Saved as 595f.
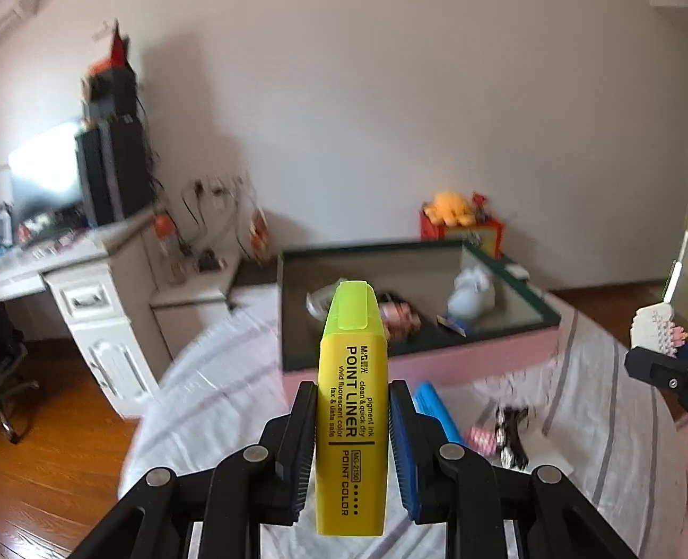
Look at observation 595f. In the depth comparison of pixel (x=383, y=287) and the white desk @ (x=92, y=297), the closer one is pixel (x=383, y=287).
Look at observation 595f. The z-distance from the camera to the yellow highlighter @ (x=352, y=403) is 0.102m.
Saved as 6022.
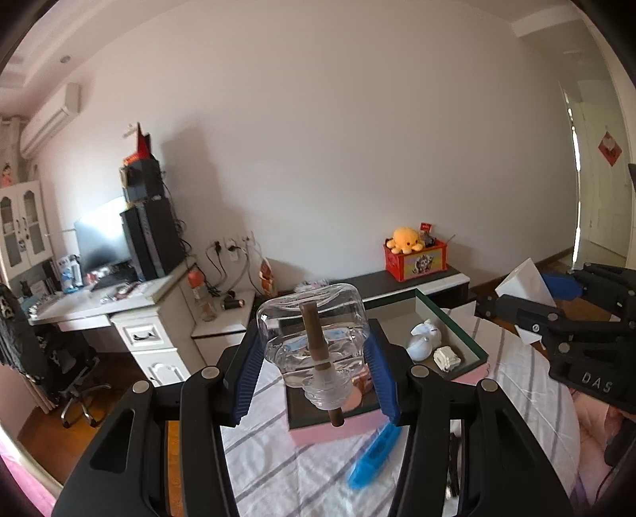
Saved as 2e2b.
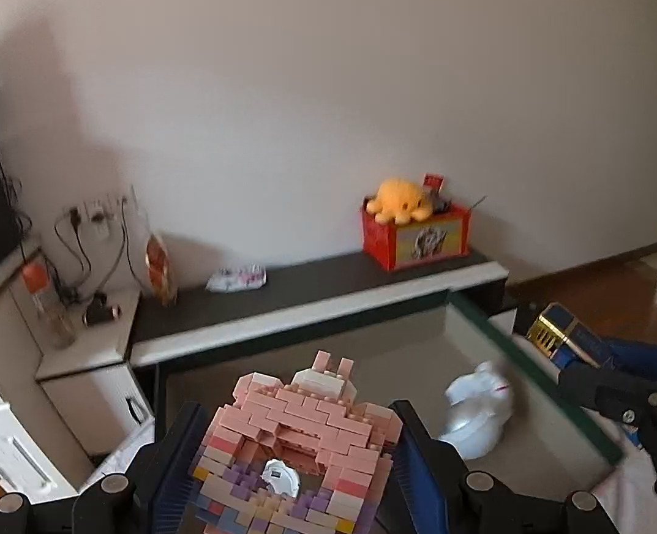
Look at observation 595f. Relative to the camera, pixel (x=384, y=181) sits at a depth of 1.332m.
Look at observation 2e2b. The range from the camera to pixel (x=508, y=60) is 1.258m.
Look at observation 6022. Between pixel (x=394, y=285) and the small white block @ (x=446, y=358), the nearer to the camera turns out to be the small white block @ (x=446, y=358).
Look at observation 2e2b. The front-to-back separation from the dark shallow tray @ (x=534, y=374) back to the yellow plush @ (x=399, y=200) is 0.874m.
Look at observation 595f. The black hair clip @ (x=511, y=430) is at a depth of 0.199m.
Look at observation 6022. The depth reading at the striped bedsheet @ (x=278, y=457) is 0.233m.
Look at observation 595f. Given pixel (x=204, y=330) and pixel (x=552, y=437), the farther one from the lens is pixel (x=204, y=330).
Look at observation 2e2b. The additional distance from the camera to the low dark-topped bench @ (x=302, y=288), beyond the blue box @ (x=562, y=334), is 0.993m.
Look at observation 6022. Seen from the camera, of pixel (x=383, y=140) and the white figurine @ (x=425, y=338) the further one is pixel (x=383, y=140).
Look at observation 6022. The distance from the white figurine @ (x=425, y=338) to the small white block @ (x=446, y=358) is 0.047m.
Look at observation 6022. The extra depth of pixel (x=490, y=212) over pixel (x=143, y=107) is 0.413m.
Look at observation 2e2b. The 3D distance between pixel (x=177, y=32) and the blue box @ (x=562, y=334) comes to 1.190m.
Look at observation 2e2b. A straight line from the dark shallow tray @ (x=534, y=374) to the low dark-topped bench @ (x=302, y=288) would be 0.911m long.
